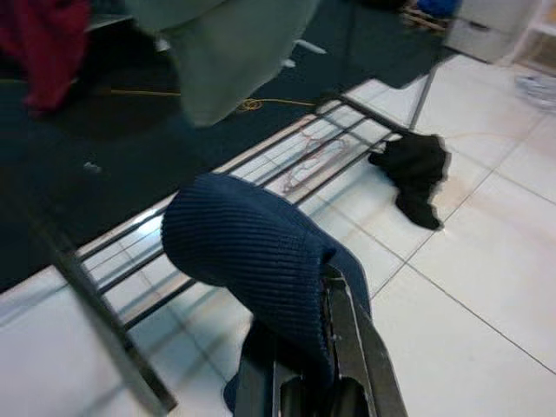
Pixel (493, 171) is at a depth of 125.2 centimetres.
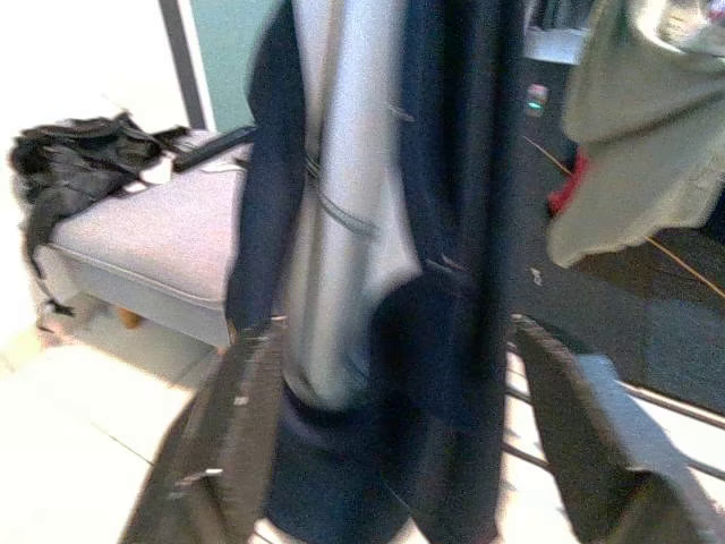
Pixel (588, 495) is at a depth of 7.5 centimetres.
